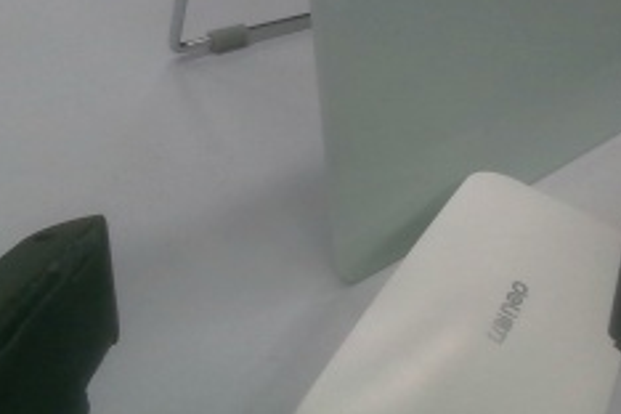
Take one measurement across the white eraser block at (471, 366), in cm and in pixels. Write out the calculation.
Real span ≈ 6.6 cm
Edge pixels: (355, 330), (605, 409)
Span in pixels = sqrt((605 - 355)^2 + (409 - 330)^2) = 262 px
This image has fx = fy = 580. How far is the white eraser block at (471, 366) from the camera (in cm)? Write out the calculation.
Depth = focal length * real span / span in pixels = 580 * 6.6 / 262 = 14.6 cm
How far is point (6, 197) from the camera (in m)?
0.200
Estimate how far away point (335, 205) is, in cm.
17.5
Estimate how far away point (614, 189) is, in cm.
24.7
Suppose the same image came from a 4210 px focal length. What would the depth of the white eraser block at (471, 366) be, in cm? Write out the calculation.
Depth = focal length * real span / span in pixels = 4210 * 6.6 / 262 = 106.1 cm
